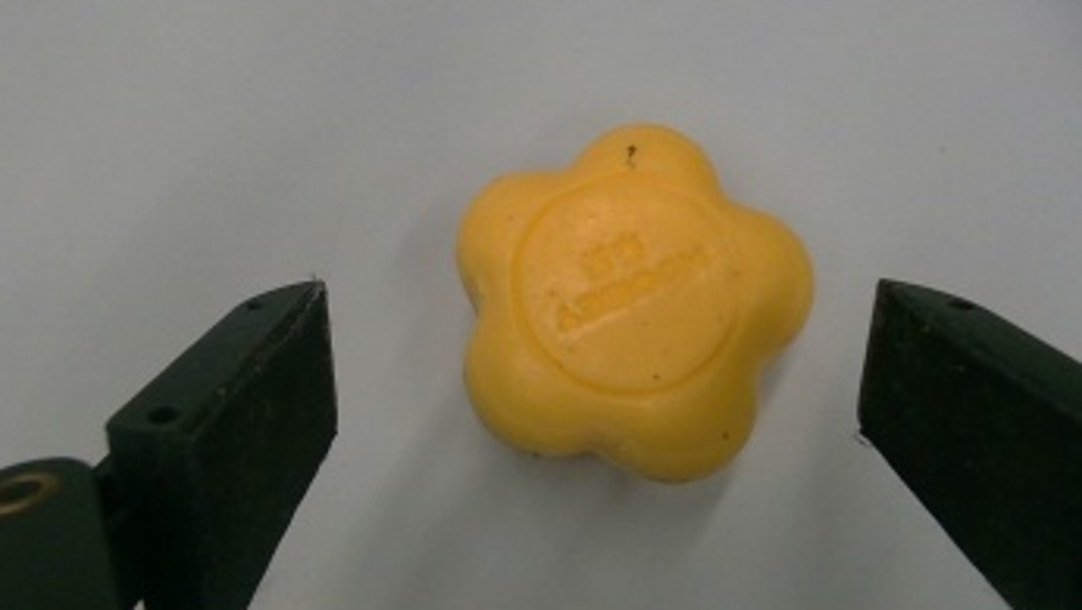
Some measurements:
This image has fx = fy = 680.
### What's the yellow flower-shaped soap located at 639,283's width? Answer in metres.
0.061 m

